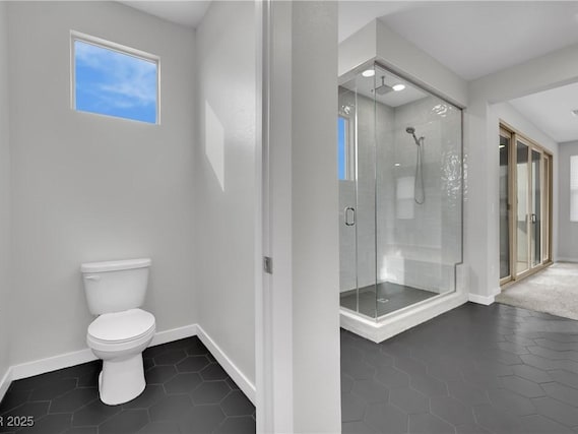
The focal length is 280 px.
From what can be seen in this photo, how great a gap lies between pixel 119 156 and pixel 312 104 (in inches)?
69.6

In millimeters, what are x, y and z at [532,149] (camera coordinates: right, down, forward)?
(4303, -1180, 4793)

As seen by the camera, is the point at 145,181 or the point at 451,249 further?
the point at 451,249

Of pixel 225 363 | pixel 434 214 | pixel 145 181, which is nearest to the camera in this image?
pixel 225 363

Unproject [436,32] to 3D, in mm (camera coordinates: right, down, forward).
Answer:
(1326, -1657, 2481)

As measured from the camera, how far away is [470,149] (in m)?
3.28

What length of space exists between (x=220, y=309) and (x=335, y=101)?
160 centimetres

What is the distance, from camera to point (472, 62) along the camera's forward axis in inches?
115

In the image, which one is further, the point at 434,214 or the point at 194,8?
the point at 434,214

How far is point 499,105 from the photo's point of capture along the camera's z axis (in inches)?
138

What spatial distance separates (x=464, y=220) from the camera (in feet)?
11.0

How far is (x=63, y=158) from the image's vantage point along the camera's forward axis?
2.06m

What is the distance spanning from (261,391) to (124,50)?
2.63m

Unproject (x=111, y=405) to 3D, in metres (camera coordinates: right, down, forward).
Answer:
(-1.00, 1.06, 1.65)

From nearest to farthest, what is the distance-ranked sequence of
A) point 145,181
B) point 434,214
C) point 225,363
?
point 225,363
point 145,181
point 434,214

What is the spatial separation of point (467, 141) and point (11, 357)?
4.56 m

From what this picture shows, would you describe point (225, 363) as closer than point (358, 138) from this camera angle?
Yes

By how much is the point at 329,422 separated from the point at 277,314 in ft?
1.91

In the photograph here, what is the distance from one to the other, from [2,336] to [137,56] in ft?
7.13

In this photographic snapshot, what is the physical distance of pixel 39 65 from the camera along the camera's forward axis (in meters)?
1.99

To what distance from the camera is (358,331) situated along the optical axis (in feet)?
8.20

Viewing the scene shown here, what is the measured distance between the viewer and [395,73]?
2690 mm

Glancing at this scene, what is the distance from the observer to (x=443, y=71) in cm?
302
